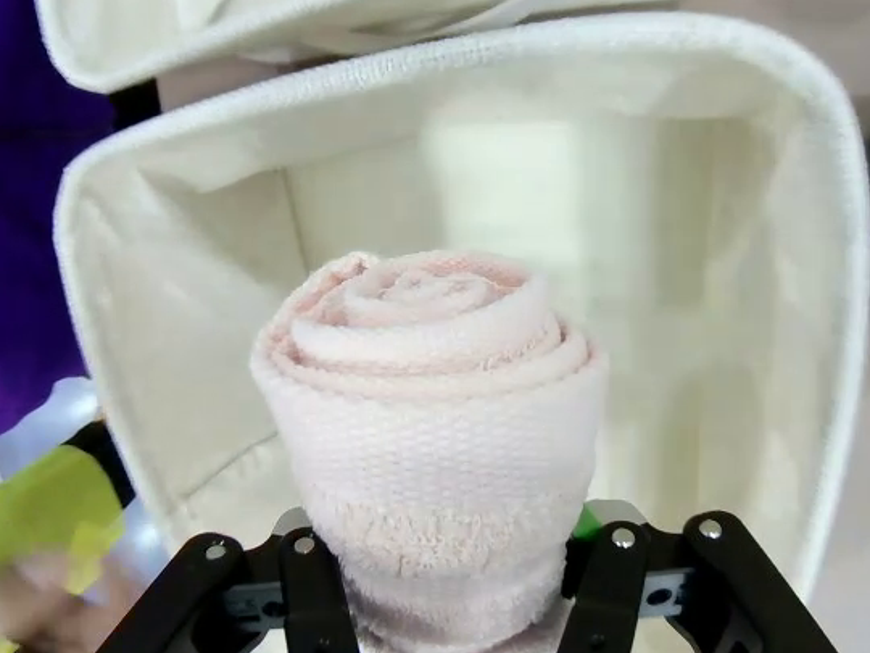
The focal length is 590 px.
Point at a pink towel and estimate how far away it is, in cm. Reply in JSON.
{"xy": [435, 400], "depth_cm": 8.6}
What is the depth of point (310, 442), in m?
0.095
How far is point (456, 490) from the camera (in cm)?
9.0
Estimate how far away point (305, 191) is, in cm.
26.8
